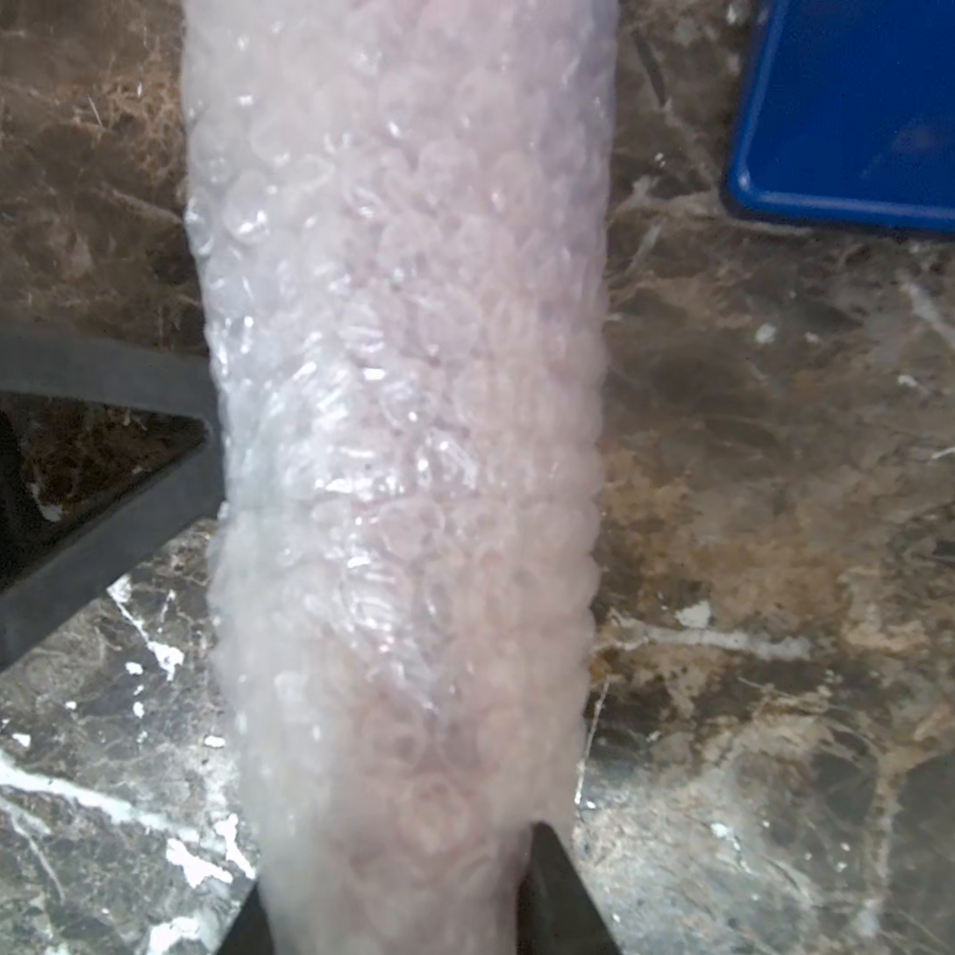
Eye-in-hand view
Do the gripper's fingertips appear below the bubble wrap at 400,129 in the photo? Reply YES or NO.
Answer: YES
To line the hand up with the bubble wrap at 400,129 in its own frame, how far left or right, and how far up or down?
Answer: 0.1 inches left, 3.8 inches up
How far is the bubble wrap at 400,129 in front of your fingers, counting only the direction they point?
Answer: 1.2 inches
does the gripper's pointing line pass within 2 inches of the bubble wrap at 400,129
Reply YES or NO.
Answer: NO
